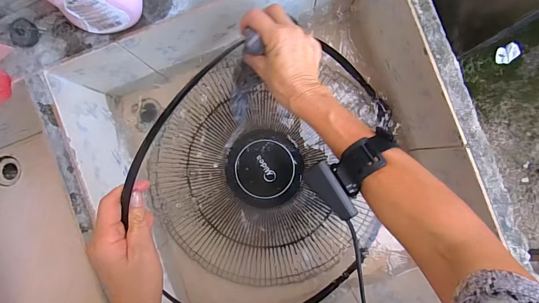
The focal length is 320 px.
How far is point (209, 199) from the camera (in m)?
0.535
